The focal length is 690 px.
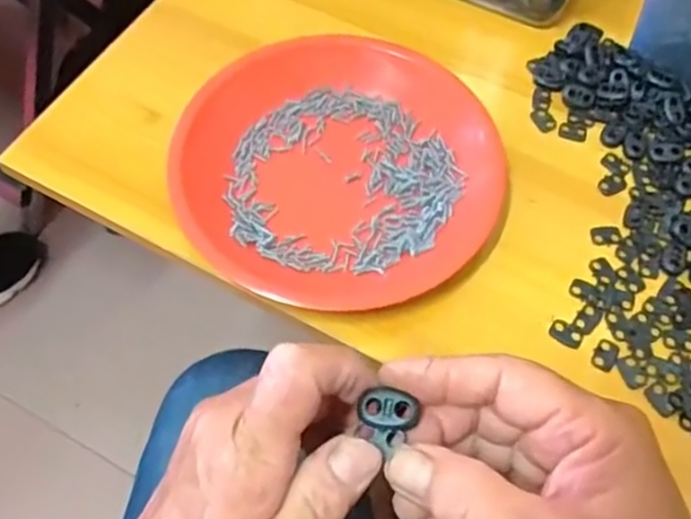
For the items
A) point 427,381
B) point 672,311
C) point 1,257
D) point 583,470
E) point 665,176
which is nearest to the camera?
point 583,470

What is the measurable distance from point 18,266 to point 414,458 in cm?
84.2

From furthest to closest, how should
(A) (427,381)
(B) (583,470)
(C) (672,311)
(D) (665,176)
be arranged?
(D) (665,176) → (C) (672,311) → (A) (427,381) → (B) (583,470)

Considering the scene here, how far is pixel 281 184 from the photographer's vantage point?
16.86 inches

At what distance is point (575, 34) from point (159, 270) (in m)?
0.640

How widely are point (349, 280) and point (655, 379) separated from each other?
0.174m

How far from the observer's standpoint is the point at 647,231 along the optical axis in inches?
16.45

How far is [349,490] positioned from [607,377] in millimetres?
203

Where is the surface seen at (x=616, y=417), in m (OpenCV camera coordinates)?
(0.085, 0.049, 0.218)

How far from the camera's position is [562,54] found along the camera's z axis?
47.6cm

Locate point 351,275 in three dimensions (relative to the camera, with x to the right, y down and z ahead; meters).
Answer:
(0.003, 0.009, 0.396)

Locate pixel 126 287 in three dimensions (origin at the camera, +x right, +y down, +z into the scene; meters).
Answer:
(-0.296, 0.038, 0.937)

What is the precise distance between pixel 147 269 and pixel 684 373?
725mm

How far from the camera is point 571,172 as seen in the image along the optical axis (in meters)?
0.441

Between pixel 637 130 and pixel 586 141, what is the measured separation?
3.3 centimetres

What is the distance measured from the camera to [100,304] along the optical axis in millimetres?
933

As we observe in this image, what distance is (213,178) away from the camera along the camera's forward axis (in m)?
0.419

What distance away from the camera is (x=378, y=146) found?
44.1cm

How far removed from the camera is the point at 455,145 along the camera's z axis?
0.435 m

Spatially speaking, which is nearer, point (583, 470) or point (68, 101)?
point (583, 470)

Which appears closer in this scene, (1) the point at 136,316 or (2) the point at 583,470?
(2) the point at 583,470

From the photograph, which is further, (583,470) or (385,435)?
(385,435)

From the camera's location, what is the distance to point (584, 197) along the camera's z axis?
1.418 ft
